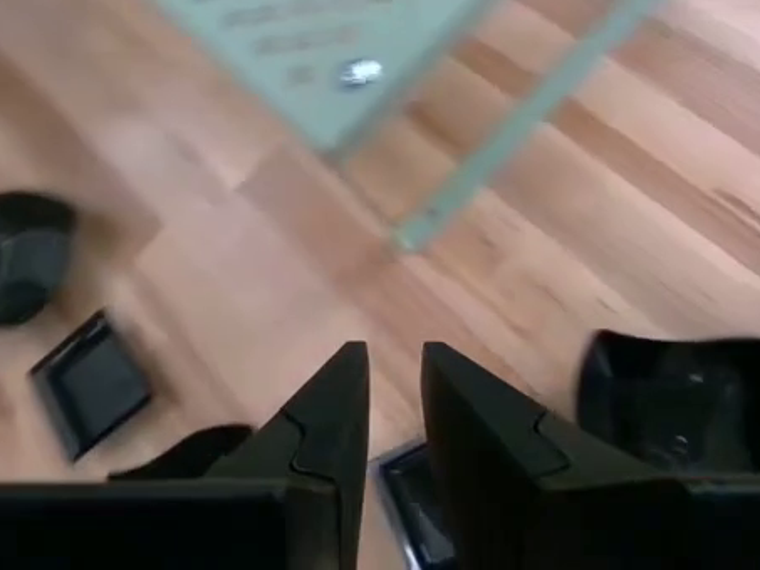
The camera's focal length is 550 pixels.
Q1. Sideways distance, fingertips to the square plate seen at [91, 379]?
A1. 15.5 cm left

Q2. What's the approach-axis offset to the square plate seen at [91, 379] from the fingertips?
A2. about 16.6 cm

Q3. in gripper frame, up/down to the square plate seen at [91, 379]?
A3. 10.9 cm down

